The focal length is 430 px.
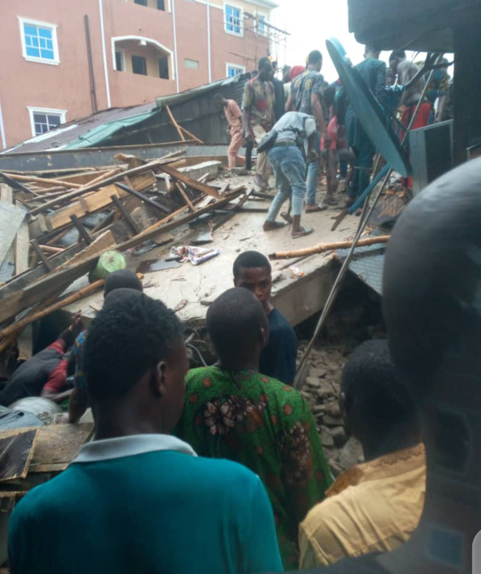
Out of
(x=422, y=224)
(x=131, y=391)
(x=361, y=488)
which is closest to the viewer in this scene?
(x=422, y=224)

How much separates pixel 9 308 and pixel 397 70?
587 centimetres

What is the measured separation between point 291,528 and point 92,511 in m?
0.90

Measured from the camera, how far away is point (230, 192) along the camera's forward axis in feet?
23.1

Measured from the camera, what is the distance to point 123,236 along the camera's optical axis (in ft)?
21.7

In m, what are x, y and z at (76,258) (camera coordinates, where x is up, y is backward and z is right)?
(0.36, -5.59, -2.12)

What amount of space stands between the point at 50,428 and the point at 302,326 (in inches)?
104

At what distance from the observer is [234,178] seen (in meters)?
8.86

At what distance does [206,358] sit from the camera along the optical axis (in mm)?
3760

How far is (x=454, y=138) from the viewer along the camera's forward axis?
2592mm

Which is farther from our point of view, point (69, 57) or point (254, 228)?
point (69, 57)

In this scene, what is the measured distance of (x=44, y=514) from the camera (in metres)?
0.90

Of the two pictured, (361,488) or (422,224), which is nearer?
(422,224)

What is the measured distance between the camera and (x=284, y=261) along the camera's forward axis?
4609 mm

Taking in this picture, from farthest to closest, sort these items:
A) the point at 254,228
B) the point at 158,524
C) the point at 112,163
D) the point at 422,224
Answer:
the point at 112,163 > the point at 254,228 > the point at 158,524 > the point at 422,224

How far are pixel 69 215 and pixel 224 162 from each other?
5.08 meters

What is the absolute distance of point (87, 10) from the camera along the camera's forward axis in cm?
1880

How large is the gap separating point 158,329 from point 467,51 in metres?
2.41

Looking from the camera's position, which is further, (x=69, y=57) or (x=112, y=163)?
(x=69, y=57)

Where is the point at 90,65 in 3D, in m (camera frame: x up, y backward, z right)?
(9.89, -19.33, -6.71)

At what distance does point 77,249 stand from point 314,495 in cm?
531

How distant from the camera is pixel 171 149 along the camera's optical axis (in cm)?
1145

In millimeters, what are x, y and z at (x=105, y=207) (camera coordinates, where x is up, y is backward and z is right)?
(1245, -6770, -2119)
